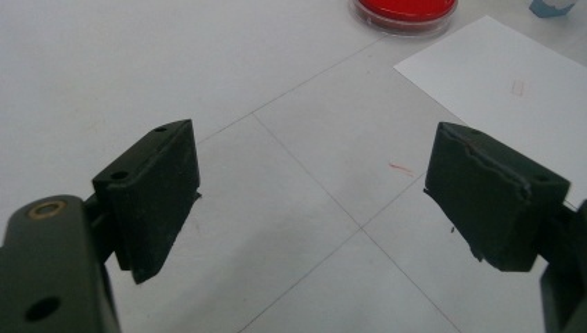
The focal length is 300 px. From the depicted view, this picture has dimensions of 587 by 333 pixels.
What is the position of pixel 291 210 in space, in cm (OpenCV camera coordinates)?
(0.0, 2.1, 14.6)

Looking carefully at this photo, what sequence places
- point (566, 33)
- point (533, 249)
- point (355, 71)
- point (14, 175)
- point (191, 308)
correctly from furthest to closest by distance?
point (566, 33) > point (355, 71) > point (14, 175) > point (191, 308) > point (533, 249)

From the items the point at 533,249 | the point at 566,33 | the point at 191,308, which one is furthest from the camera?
the point at 566,33

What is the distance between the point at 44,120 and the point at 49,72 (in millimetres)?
42

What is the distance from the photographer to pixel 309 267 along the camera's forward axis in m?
0.132

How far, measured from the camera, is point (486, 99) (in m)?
0.186

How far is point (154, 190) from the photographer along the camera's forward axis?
7.5 centimetres

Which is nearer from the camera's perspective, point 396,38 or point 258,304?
point 258,304

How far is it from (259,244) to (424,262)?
0.243ft

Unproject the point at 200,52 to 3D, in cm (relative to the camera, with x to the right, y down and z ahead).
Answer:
(-6.3, -7.8, 20.6)

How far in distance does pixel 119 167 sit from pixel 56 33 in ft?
0.696

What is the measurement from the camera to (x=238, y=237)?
138mm

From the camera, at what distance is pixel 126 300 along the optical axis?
4.82 inches

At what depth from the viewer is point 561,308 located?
5.7cm

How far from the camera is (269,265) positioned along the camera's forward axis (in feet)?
0.431

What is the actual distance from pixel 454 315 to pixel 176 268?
0.119 meters

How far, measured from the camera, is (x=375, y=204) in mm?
148

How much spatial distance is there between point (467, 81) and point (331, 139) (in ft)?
0.341

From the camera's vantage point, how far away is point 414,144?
6.58 inches

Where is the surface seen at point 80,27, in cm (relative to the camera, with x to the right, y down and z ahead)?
(-15.5, -10.2, 21.8)

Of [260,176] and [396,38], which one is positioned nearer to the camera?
[260,176]

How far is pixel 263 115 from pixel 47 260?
0.136 metres
